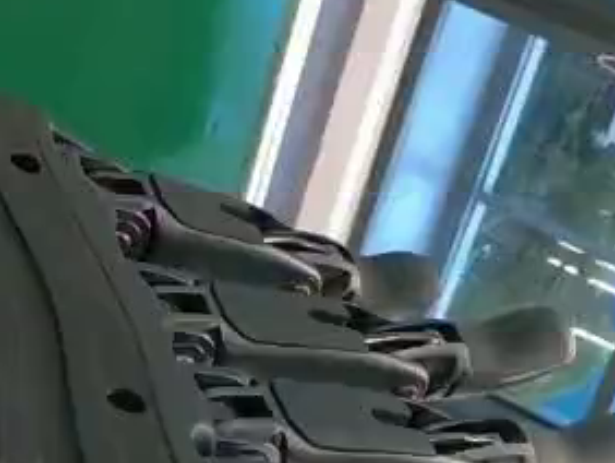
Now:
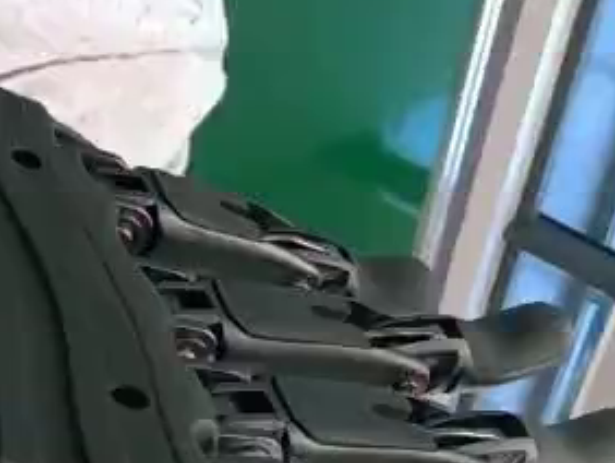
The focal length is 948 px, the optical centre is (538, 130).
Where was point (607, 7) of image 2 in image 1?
[427, 104]
